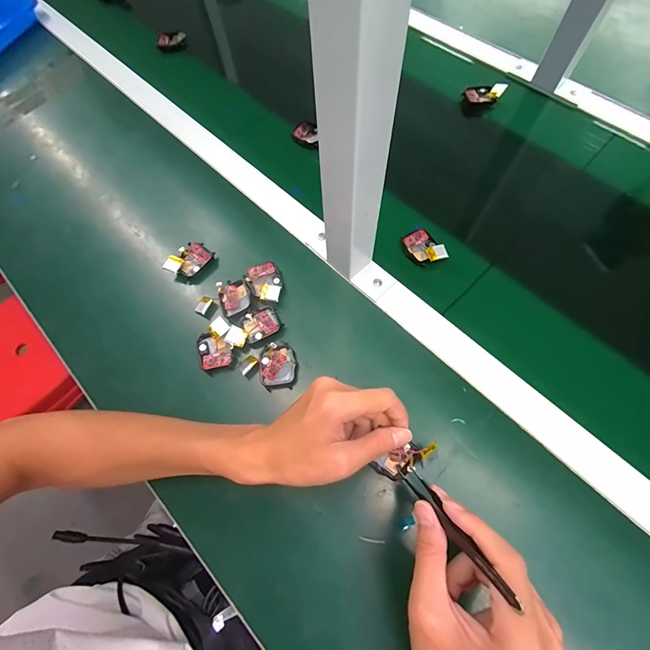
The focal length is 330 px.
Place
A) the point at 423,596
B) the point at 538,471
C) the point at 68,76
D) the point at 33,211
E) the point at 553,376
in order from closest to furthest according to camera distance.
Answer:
the point at 423,596 → the point at 538,471 → the point at 553,376 → the point at 33,211 → the point at 68,76

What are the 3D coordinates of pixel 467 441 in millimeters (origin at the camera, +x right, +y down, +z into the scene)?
(140, 115, 325)

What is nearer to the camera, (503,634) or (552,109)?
(503,634)

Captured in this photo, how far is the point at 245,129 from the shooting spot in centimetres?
53.7

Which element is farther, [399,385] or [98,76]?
[98,76]

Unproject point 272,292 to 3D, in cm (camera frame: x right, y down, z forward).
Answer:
(-6.0, -3.7, 38.0)

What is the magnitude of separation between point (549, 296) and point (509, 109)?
22.98 inches

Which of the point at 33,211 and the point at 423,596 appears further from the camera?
the point at 33,211

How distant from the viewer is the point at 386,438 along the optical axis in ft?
0.910

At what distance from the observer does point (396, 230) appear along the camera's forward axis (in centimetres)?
41.1

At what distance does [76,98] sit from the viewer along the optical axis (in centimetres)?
54.6

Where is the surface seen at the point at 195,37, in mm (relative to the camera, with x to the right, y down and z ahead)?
(-418, -932, 1074)

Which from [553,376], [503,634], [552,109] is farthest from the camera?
[552,109]

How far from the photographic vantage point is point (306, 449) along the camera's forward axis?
25.6cm

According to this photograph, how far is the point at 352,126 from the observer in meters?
0.215

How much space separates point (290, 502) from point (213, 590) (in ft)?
0.612

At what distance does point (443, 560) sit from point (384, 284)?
10.53 inches

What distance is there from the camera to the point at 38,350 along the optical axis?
0.717 metres

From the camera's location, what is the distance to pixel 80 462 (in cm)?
27.9

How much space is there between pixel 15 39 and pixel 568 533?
1088 mm

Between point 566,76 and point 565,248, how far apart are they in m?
0.484

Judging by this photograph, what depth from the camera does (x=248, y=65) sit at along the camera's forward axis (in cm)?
125.8

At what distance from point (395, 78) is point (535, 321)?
28.9 cm
